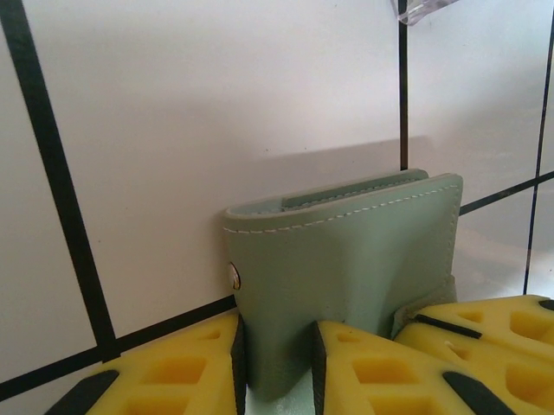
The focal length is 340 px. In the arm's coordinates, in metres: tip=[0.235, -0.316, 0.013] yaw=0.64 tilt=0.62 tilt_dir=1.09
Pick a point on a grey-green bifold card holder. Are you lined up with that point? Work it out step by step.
Grey-green bifold card holder: at (351, 252)
Where the gripper would land, going straight down: (280, 334)
Offset right in the image ≈ 0.015 m
Offset up in the image ≈ 0.024 m
Image right, in the arm's axes = (cos(yaw), sin(yaw)) = (cos(0.64), sin(0.64)) = (0.802, 0.597)
Image up, in the arm's axes = (-sin(yaw), cos(yaw)) = (-0.597, 0.802)
Move = offset right × image right + offset up × image up = 0.015 × (0.802, 0.597) + 0.024 × (-0.597, 0.802) = (-0.002, 0.028) m
Target = tip + move = (0.235, -0.316) + (-0.002, 0.028) = (0.233, -0.288) m
Distance to move = √((-0.002)² + 0.028²) = 0.028 m
Lined up (within 0.02 m)? 0.028 ≥ 0.02, so no
